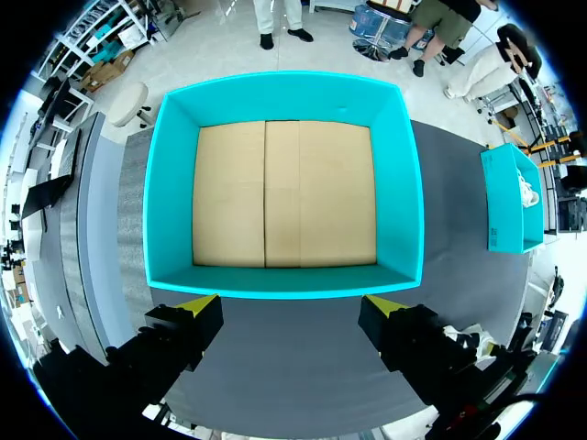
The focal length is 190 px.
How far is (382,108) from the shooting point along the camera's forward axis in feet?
0.891

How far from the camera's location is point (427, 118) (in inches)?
36.80

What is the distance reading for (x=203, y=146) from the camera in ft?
1.131

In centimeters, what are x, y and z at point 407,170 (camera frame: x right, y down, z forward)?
(16.2, -7.7, 23.1)

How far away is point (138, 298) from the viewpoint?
34.8 centimetres

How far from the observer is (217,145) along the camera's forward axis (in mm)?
344

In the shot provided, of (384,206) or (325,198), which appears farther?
(325,198)

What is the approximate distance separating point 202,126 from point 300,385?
631 mm

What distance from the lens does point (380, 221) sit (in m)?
0.334

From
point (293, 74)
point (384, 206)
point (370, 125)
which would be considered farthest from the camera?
point (370, 125)

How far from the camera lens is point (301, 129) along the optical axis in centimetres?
34.7

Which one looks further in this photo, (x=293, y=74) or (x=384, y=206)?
(x=384, y=206)

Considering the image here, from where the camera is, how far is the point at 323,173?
34.8cm

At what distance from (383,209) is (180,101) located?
0.408 metres

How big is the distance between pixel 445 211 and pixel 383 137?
0.787 feet

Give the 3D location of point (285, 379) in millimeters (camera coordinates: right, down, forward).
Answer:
(-15, 360, 347)

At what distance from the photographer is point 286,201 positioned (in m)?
0.347

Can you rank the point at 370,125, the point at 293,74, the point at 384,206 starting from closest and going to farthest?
the point at 293,74 < the point at 384,206 < the point at 370,125

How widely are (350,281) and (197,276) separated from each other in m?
0.223

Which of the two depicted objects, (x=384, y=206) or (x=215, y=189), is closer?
(x=384, y=206)

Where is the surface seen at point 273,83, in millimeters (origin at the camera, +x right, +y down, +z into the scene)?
(-28, -212, 235)

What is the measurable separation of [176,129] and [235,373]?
20.92 inches

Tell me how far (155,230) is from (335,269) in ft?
0.976
